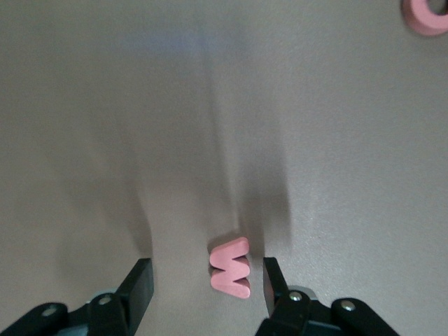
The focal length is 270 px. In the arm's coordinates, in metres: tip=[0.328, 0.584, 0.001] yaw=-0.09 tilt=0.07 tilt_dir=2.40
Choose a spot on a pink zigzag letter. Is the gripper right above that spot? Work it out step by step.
Pink zigzag letter: at (229, 280)
Spot straight below the gripper: (208, 262)
Error right in the image ≈ 0.013 m
Error up in the image ≈ -0.008 m
Image right, in the arm's axes = (cos(yaw), sin(yaw)) = (cos(-0.09), sin(-0.09)) = (0.996, -0.090)
Image up, in the arm's axes = (-sin(yaw), cos(yaw)) = (0.090, 0.996)
Move = error right × image right + error up × image up = 0.013 × (0.996, -0.090) + (-0.008) × (0.090, 0.996) = (0.012, -0.009) m
New position = tip + move = (0.328, 0.584) + (0.012, -0.009) = (0.340, 0.575) m
Length of the move = √(0.012² + (-0.009)²) = 0.015 m
Lined up (within 0.02 m)? 0.015 < 0.02, so yes
